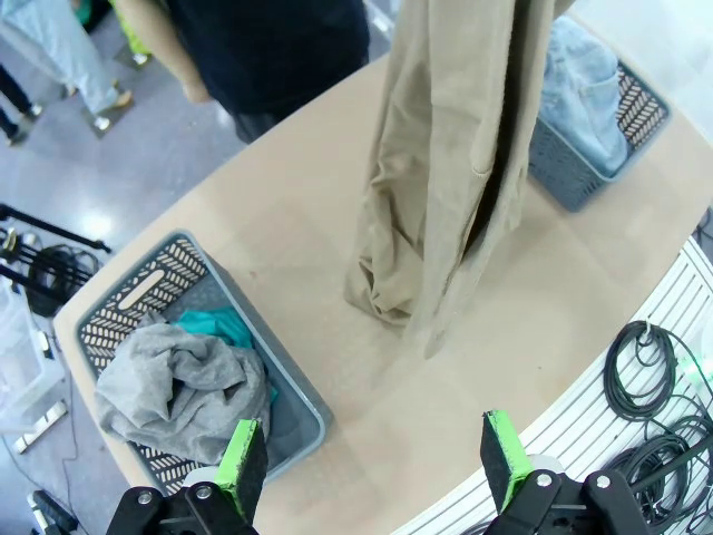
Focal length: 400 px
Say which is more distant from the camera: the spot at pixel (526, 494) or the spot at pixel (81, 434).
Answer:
the spot at pixel (81, 434)
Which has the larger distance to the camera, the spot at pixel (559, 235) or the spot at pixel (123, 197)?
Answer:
the spot at pixel (123, 197)
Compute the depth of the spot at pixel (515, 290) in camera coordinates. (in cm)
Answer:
approx. 53.0 cm
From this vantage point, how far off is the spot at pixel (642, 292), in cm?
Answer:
approx. 51.7 cm
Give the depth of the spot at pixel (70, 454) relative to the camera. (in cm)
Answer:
approx. 130.5 cm
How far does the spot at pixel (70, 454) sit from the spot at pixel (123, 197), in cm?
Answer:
approx. 112.9 cm
